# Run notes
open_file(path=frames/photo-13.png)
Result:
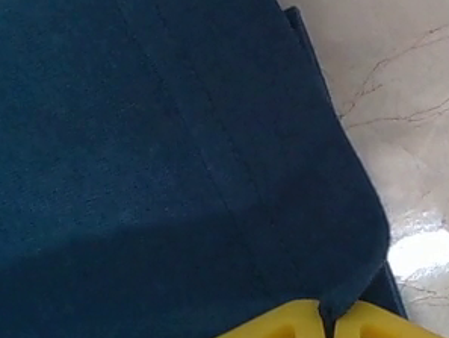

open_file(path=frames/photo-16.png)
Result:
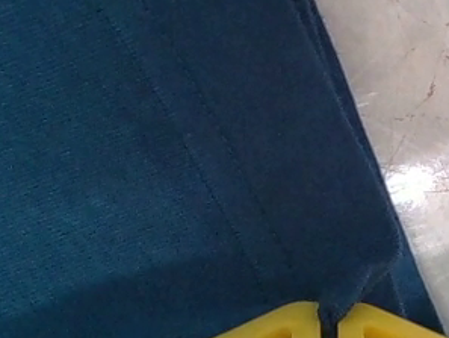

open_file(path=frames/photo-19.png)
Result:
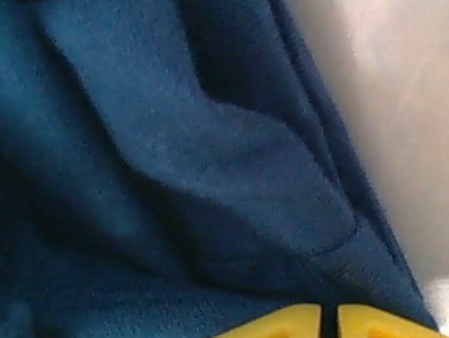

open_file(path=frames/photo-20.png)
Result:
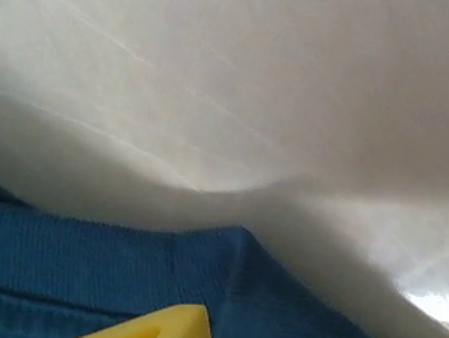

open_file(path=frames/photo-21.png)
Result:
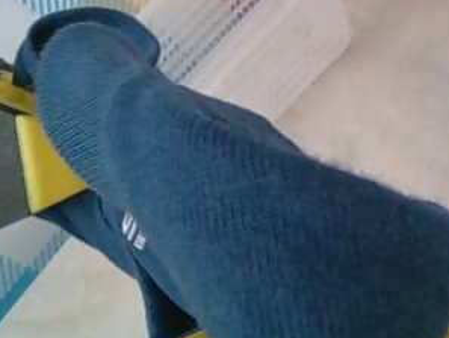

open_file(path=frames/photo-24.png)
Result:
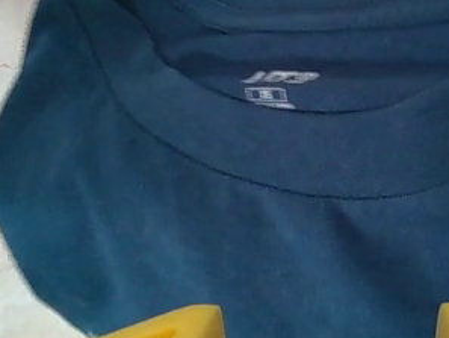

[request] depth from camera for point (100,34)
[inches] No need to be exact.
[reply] 9
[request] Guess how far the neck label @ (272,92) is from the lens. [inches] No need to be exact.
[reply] 7
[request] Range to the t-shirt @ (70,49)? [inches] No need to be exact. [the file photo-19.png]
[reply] 4
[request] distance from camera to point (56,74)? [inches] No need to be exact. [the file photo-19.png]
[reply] 4
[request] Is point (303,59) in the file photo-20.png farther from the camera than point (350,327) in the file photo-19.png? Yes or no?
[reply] Yes
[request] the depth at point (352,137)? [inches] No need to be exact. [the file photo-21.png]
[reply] 21
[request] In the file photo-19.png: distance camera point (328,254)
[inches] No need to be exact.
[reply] 4
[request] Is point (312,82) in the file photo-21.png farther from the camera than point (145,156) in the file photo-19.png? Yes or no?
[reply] Yes
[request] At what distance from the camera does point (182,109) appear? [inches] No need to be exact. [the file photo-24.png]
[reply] 8
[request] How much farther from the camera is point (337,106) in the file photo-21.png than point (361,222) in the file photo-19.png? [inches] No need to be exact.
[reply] 18
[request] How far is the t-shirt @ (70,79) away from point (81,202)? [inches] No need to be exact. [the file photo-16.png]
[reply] 1
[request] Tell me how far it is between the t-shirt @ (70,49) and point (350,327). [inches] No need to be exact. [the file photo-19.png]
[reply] 2
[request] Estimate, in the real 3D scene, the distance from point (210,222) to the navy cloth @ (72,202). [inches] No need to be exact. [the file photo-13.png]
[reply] 1
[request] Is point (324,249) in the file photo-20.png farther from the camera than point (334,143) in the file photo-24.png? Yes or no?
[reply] No
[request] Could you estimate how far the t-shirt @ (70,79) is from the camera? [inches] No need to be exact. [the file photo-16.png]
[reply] 4
